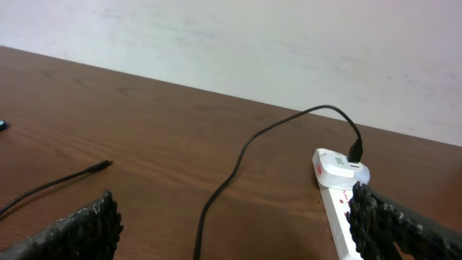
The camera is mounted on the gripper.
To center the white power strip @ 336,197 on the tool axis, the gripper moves 14.6 cm right and 14.8 cm down.
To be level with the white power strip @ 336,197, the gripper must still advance 18.2 cm.
